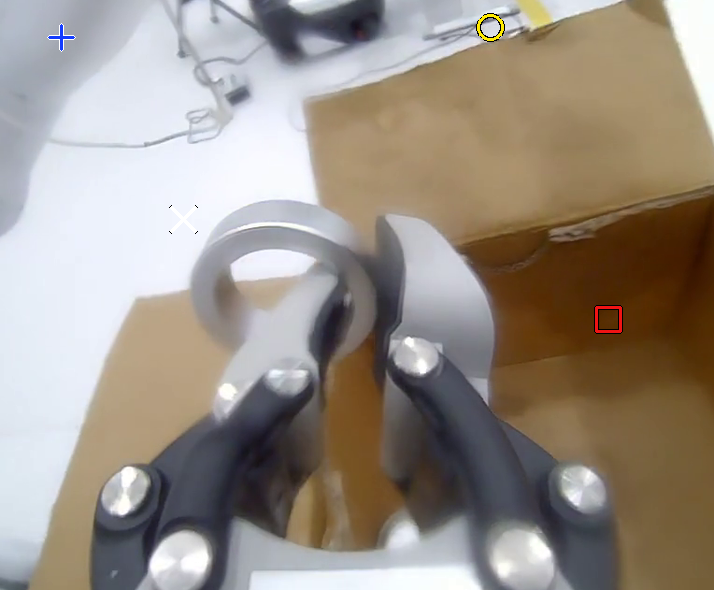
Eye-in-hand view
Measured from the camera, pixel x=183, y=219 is 1.97 meters away.
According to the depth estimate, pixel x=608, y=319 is 0.31 meters from the camera.
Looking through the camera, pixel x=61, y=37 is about 0.28 meters away.
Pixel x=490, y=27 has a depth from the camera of 2.07 meters.
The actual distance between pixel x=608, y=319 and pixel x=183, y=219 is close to 1.95 meters.
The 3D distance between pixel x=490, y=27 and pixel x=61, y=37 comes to 2.27 meters.
